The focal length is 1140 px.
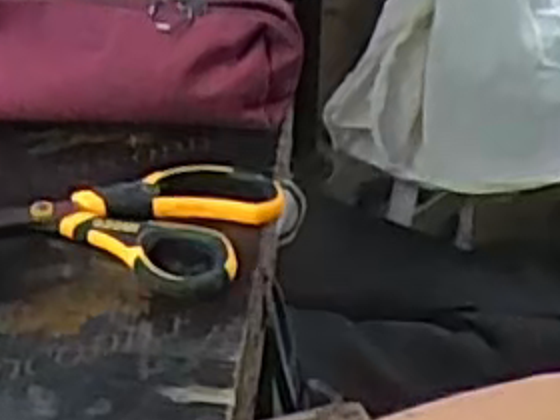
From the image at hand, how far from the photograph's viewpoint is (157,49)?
0.629 m

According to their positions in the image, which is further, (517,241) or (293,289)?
(517,241)

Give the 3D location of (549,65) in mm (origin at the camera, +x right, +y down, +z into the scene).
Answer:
(256, -139, 1124)

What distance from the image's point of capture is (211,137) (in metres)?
0.645

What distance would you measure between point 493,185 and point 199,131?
58.3 centimetres

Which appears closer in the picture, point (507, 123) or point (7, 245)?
point (7, 245)

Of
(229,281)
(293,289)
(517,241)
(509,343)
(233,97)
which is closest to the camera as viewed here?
(229,281)

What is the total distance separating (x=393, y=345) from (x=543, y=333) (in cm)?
13.7

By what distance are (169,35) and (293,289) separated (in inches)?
22.89

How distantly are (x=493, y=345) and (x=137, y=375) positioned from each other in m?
0.620

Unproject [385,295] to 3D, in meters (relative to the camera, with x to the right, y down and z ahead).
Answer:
(0.107, 0.087, 1.188)

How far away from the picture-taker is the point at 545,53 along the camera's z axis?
1.123 metres

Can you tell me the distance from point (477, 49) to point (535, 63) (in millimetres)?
57

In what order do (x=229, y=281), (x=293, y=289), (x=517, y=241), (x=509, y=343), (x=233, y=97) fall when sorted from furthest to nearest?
(x=517, y=241) > (x=293, y=289) > (x=509, y=343) > (x=233, y=97) > (x=229, y=281)

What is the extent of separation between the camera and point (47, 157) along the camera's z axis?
2.093 ft

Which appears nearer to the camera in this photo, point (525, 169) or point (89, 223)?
point (89, 223)

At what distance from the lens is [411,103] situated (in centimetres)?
122.7

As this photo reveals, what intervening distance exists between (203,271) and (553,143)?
2.204ft

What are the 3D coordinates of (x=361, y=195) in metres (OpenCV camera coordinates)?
(0.123, -0.023, 1.777)

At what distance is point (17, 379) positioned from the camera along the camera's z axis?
486 millimetres

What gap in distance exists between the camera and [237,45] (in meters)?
0.622

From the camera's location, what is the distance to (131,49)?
63.1 centimetres

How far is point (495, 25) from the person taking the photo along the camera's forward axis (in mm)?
1136
